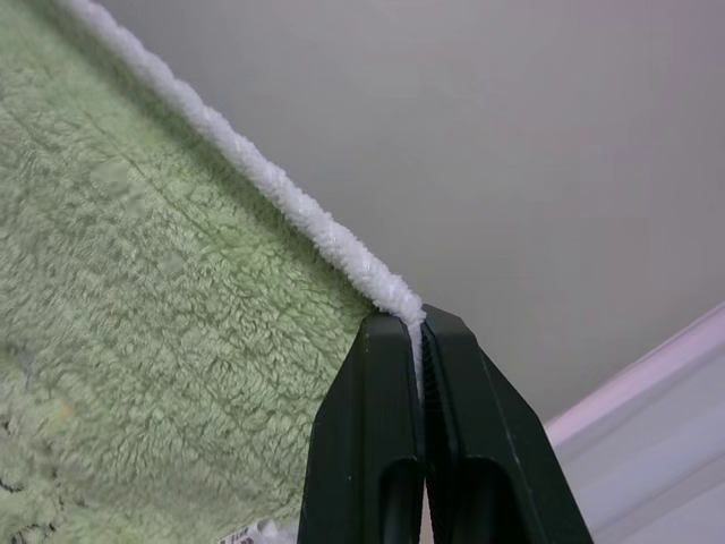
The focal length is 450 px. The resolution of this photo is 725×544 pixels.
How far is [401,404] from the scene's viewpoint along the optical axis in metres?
0.068

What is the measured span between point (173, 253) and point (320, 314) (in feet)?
0.126

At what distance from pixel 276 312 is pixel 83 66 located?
0.082 meters

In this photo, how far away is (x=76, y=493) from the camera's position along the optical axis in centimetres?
11.0

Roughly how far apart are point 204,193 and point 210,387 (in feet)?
0.152

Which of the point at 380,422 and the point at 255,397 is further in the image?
the point at 255,397

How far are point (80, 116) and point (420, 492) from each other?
0.117 m

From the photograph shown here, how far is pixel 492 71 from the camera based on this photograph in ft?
1.744

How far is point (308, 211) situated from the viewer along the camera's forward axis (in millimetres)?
96

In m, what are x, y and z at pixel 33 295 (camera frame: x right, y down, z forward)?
(-0.082, 0.006, 0.112)

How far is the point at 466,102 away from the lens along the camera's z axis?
0.552 meters

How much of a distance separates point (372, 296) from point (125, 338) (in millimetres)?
61

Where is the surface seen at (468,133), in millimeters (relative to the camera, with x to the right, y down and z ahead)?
(141, -175, 564)

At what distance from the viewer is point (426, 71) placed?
0.550m

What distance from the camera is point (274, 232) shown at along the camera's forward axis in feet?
0.344

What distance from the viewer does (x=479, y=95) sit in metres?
0.545

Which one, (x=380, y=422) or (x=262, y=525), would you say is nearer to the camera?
(x=380, y=422)

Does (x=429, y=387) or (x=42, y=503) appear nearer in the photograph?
(x=429, y=387)

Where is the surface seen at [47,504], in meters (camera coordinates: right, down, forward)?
(-0.077, 0.058, 0.110)

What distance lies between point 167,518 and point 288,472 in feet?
0.107

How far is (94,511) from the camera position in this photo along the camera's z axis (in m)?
0.109
